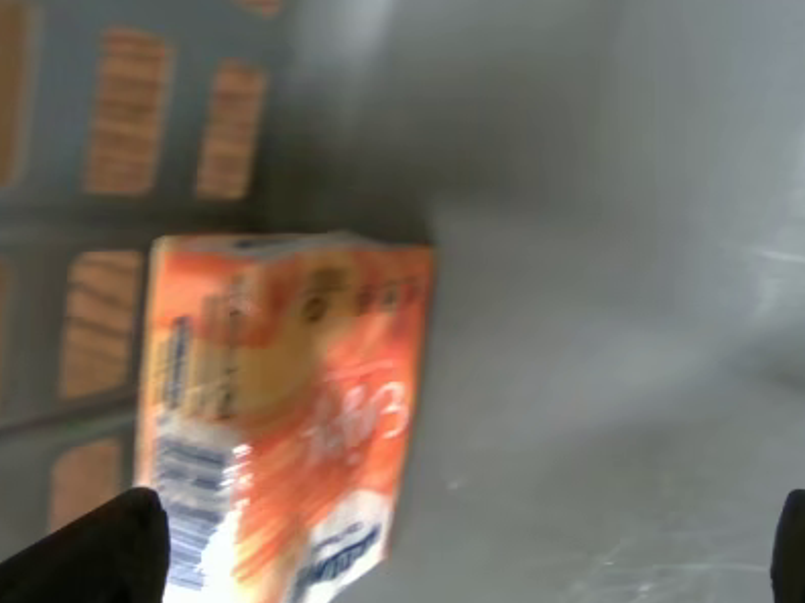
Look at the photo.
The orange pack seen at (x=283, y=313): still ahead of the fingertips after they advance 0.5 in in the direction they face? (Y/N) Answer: Y
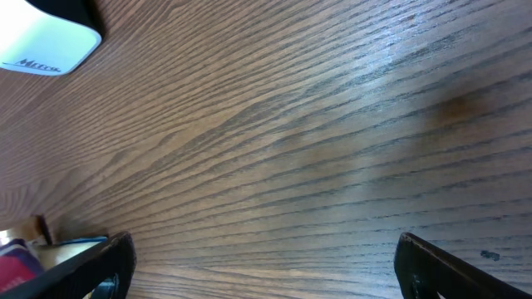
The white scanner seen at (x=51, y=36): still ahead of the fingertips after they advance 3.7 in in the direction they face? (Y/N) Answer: Y
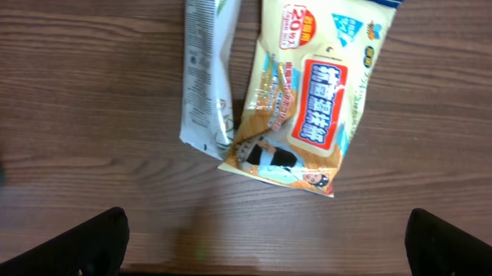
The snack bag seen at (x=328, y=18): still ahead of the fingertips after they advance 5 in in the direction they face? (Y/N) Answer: Y
